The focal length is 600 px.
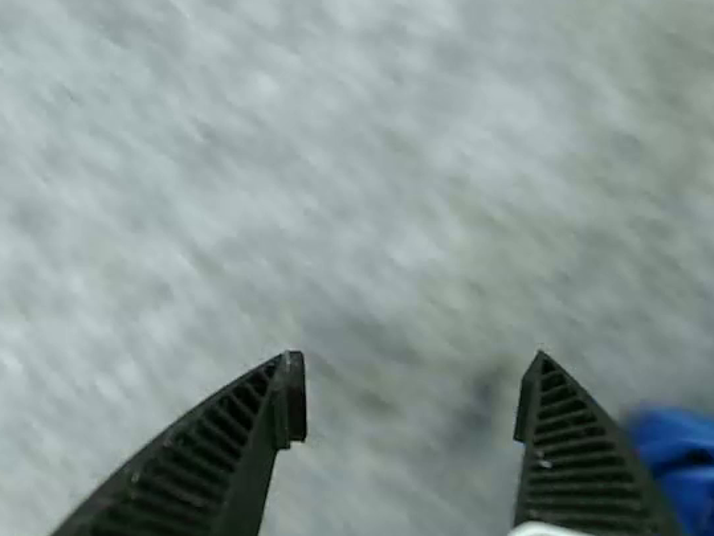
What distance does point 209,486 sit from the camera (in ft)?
0.293

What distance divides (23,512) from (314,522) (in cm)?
7.1

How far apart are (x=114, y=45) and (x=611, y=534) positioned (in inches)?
4.36

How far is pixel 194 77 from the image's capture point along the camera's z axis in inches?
4.38

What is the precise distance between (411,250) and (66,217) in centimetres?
7.0

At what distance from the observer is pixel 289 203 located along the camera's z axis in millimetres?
121

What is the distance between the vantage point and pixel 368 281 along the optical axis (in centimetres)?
13.0

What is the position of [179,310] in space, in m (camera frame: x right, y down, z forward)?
(-0.038, 0.009, 0.127)

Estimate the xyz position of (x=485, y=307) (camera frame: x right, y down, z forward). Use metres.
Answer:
(0.029, 0.009, 0.136)

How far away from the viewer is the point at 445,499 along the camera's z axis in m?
0.154

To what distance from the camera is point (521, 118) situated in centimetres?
12.1

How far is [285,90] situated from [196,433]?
0.210 ft

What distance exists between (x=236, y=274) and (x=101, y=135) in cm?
3.7

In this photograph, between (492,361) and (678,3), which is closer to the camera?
(678,3)

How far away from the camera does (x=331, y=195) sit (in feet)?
0.399

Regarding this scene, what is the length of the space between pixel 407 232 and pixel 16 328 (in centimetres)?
8.6

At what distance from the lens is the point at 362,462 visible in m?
0.146

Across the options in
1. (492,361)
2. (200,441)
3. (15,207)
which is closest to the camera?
(200,441)

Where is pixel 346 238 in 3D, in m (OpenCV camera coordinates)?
(-0.002, -0.006, 0.125)

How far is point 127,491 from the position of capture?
0.084m

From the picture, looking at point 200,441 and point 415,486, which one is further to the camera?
point 415,486

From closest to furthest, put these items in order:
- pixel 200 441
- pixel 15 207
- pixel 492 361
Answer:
pixel 200 441
pixel 15 207
pixel 492 361

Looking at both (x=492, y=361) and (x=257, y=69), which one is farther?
(x=492, y=361)
